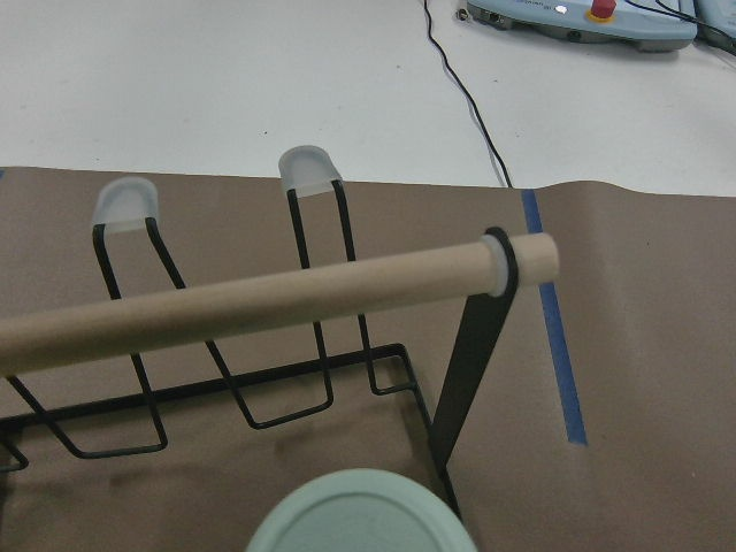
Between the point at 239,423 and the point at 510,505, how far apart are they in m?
0.150

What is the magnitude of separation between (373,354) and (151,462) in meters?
0.132

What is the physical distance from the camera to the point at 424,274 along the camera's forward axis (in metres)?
0.139

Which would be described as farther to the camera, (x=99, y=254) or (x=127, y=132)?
(x=127, y=132)

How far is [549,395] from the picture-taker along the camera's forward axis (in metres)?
0.312

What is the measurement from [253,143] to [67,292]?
0.300 meters

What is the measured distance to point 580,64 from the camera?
27.32 inches

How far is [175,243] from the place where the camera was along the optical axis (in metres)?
0.370

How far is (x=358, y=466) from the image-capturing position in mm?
283

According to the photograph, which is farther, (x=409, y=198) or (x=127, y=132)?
(x=127, y=132)

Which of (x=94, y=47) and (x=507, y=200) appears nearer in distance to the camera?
(x=507, y=200)

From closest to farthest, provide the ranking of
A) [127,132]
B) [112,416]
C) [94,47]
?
[112,416] < [127,132] < [94,47]

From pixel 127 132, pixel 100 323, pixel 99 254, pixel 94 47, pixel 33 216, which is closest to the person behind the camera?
pixel 100 323

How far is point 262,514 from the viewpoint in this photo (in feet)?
0.878

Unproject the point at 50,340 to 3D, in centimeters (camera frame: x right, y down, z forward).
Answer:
(-7.5, 1.5, 12.6)

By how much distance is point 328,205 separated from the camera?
0.394 m

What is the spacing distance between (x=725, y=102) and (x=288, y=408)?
2.192 ft

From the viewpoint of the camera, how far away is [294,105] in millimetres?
629

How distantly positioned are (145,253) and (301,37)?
46.9 cm

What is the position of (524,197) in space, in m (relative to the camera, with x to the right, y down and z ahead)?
(0.118, -0.062, 0.404)

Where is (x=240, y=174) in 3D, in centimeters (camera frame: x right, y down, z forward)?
(-13.4, -11.0, 56.0)

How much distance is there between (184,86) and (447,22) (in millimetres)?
369

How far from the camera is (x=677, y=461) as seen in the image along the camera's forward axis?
290mm
